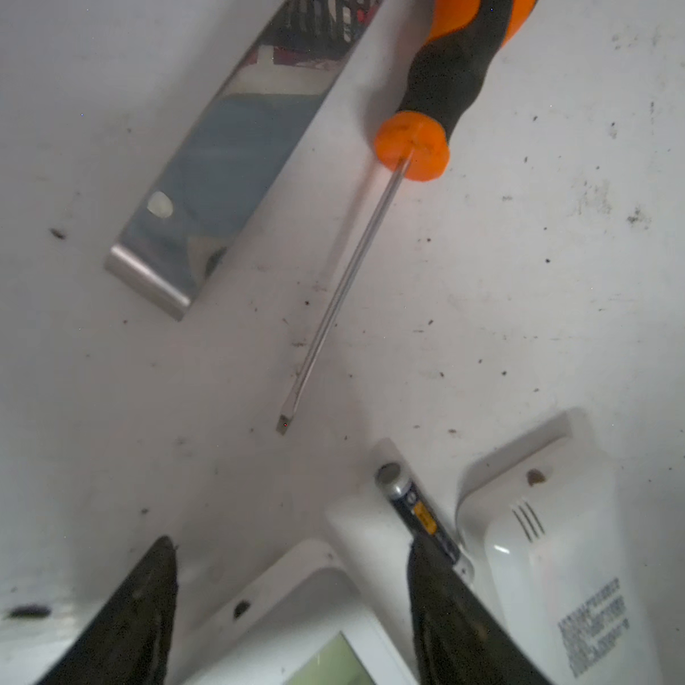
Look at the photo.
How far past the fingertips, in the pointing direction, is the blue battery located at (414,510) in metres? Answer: about 0.014 m
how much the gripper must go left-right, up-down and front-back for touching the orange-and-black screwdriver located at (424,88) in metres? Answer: right: 0.035 m, up: 0.096 m, forward: 0.048 m
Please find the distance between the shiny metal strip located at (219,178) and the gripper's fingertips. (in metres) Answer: about 0.084 m
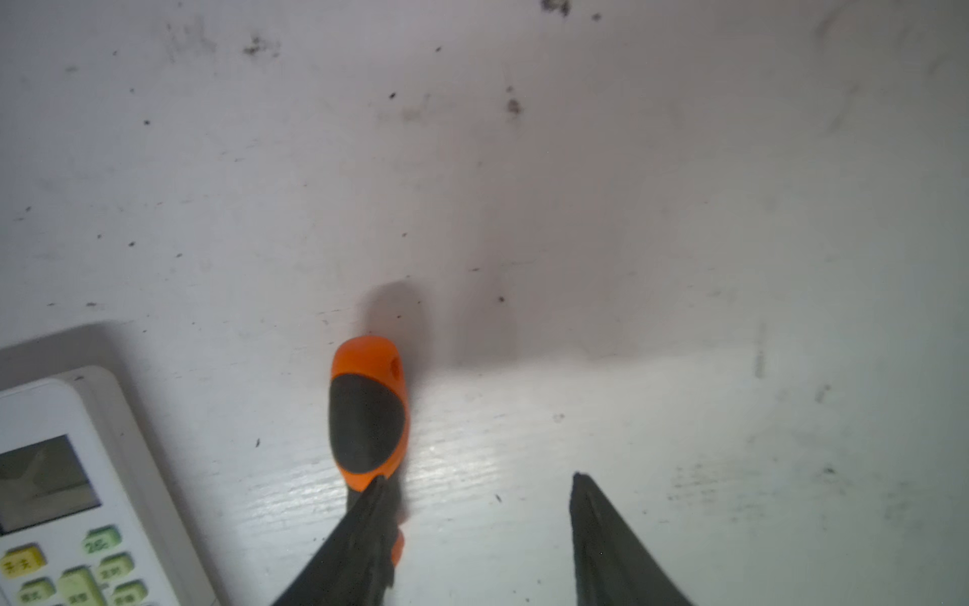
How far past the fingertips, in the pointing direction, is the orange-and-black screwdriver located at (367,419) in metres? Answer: about 0.016 m
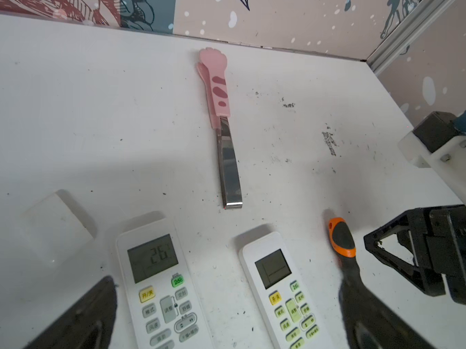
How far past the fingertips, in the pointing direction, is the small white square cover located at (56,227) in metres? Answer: about 0.089 m
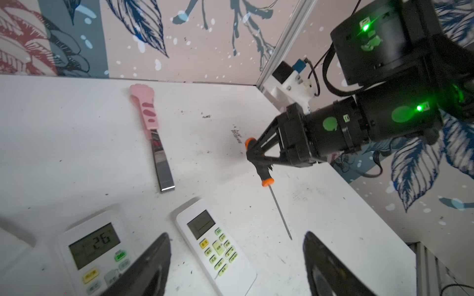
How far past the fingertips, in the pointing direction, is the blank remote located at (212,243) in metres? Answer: about 0.089 m
